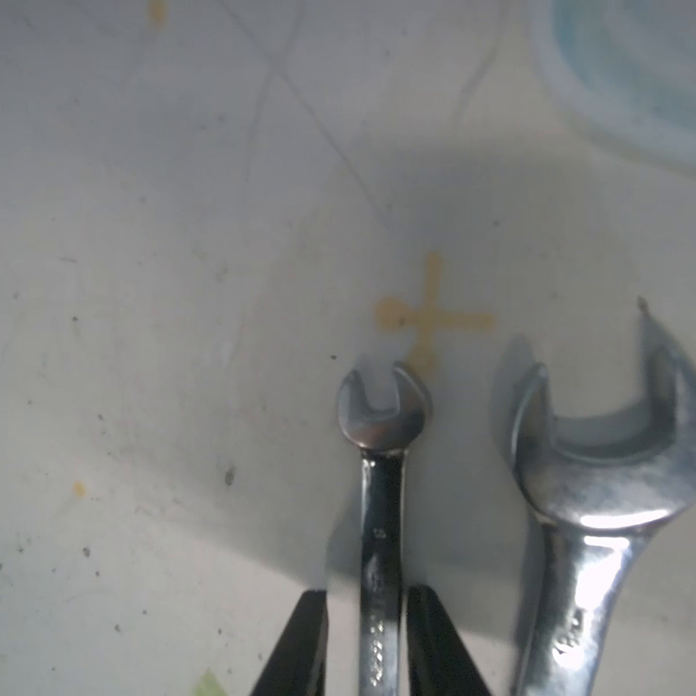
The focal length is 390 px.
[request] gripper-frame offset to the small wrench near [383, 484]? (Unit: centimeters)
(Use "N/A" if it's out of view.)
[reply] 0.3 right, then 2.6 up, then 0.6 forward
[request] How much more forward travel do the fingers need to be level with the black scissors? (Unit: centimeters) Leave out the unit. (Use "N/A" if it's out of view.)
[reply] N/A
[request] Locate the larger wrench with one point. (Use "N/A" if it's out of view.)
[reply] [599, 484]
